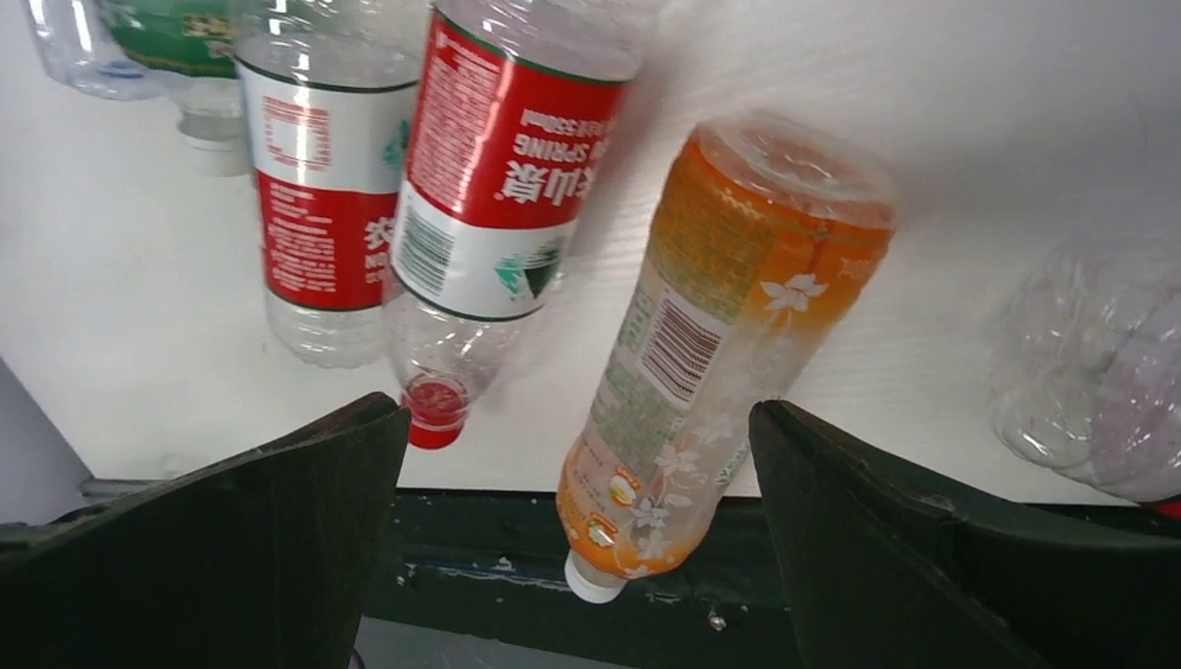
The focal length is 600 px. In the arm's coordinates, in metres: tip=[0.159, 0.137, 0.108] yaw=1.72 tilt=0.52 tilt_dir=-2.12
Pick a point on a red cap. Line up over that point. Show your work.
Red cap: at (436, 403)
Where the gripper would land: (640, 317)
Gap right in the picture ≈ -0.090 m
Gap up in the picture ≈ -0.067 m
Picture right, in the arm's axes = (cos(yaw), sin(yaw)) = (cos(1.72), sin(1.72)) = (-0.149, 0.989)
Picture up, in the arm's axes = (-sin(yaw), cos(yaw)) = (-0.989, -0.149)
Move = gap right × picture right + gap up × picture up = -0.090 × (-0.149, 0.989) + (-0.067) × (-0.989, -0.149) = (0.080, -0.079) m
Target = tip + move = (0.159, 0.137) + (0.080, -0.079) = (0.239, 0.058) m
Distance to move = √(0.080² + (-0.079)²) = 0.112 m
Lined up to begin with (within 0.02 m)? 0.112 ≥ 0.02, so no
